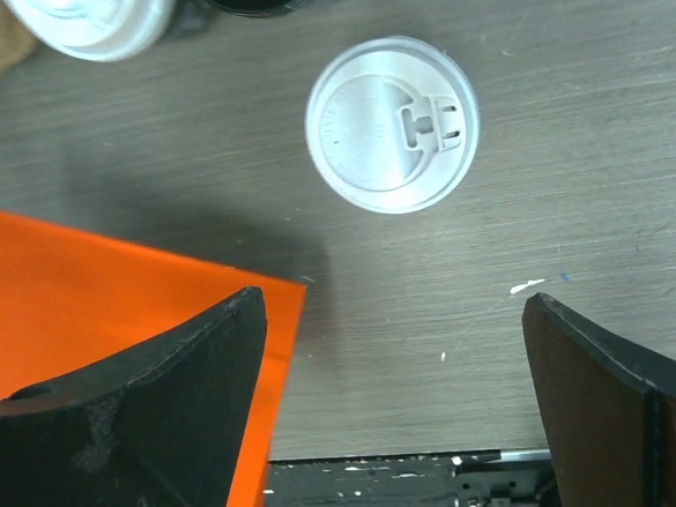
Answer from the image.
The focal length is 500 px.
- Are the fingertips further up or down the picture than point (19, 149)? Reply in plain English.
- In the picture, the fingertips appear further down.
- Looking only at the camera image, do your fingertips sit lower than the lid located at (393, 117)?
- Yes.
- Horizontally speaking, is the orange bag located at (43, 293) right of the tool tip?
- no
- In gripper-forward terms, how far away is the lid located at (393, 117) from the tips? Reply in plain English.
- The forward distance from the fingertips along the gripper's axis to the lid located at (393, 117) is 12.2cm.
